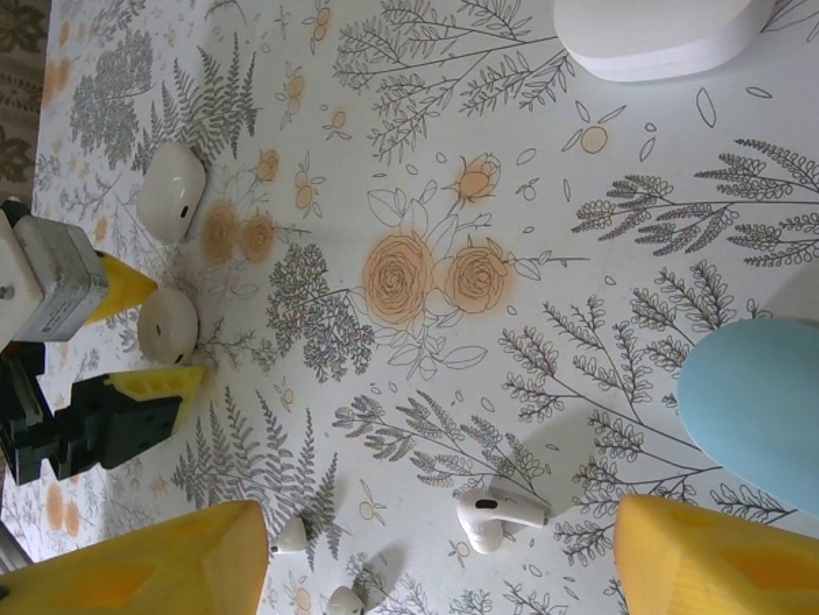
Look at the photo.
[INFO] measured fingertip distance to the white earbud at pixel (483, 512) (inches): 4
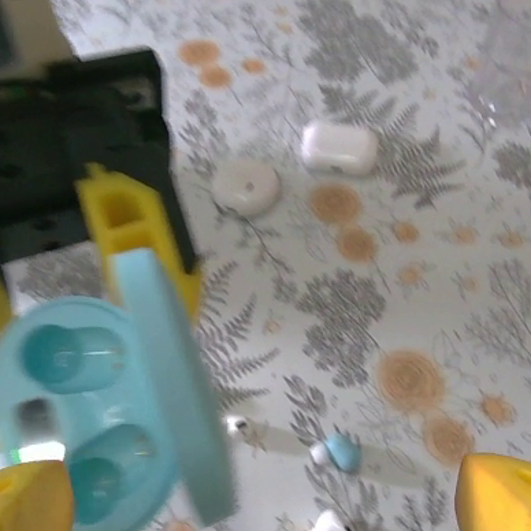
[INFO] measured fingertip distance to the light-blue charging case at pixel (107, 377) (inches): 2
